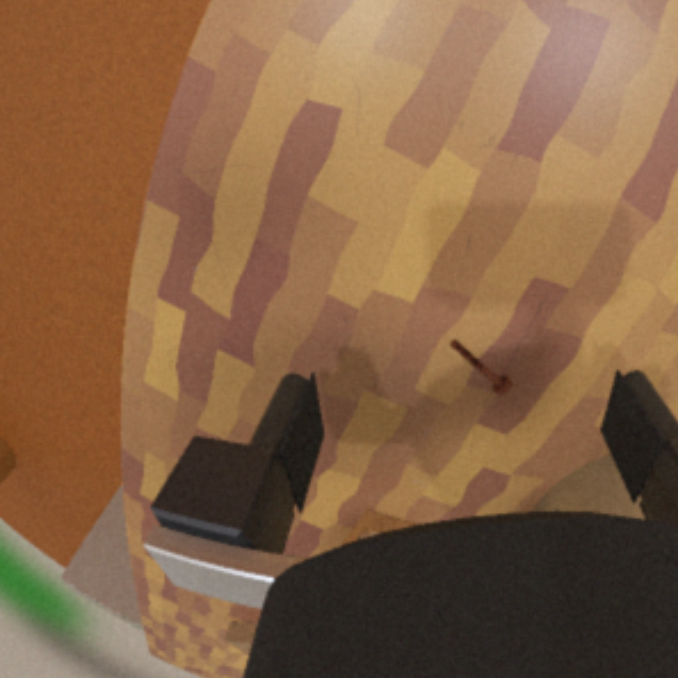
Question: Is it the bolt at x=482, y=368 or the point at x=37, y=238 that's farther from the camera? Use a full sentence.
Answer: Out of the bolt at x=482, y=368 and the point at x=37, y=238, the one further from the camera is the point at x=37, y=238.

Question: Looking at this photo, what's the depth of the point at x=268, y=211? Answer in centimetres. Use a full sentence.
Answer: In camera coordinates, the point at x=268, y=211 has a depth of 13.5 cm.

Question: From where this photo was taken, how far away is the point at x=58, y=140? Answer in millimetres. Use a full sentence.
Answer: From where the picture was taken, the point at x=58, y=140 is about 1142 mm away.

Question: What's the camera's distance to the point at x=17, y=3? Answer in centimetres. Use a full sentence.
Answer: In this image, the depth of the point at x=17, y=3 is roughly 92.6 cm.

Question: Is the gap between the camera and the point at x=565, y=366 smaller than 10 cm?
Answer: no

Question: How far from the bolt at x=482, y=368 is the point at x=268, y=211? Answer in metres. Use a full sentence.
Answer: The point at x=268, y=211 and the bolt at x=482, y=368 sit about 0.090 m from each other.

